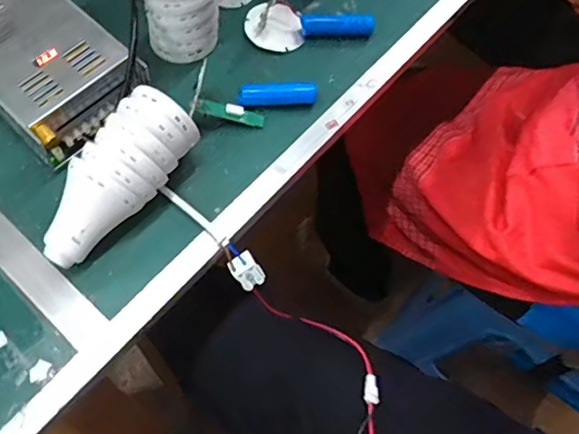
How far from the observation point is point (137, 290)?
420mm

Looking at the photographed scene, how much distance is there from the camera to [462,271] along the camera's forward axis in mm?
690

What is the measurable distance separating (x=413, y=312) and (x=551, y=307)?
0.434 meters

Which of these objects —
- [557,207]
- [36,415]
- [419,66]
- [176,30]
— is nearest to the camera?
[36,415]

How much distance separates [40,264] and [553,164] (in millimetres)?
505

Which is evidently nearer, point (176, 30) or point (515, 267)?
point (176, 30)

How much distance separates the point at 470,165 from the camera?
2.219 ft

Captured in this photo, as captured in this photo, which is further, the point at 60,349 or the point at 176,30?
the point at 176,30

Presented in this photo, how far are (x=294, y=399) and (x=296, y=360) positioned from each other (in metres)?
0.037

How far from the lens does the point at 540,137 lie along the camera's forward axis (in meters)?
0.626

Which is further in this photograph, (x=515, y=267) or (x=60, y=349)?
(x=515, y=267)

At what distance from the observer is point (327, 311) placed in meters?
1.187

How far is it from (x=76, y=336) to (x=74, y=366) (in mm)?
22

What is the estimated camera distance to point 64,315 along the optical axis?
15.86 inches

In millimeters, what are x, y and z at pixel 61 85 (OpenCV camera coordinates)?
(-192, -111, 440)

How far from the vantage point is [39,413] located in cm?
37.2

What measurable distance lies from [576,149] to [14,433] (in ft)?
1.847

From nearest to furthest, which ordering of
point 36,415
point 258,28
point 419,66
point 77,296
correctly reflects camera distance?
point 36,415 → point 77,296 → point 258,28 → point 419,66

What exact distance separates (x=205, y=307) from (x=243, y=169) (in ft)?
0.528

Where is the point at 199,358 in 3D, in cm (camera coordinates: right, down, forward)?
(-9.3, 14.3, 55.8)

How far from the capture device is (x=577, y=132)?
609mm

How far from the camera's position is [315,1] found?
571 mm

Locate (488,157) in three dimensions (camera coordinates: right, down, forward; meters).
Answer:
(0.219, -0.068, 0.667)
